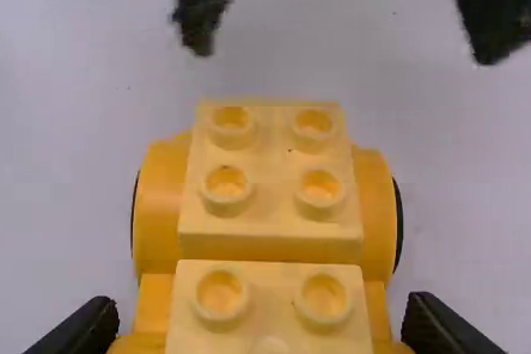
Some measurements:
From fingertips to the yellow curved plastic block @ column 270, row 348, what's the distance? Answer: 2.6 cm in a straight line.
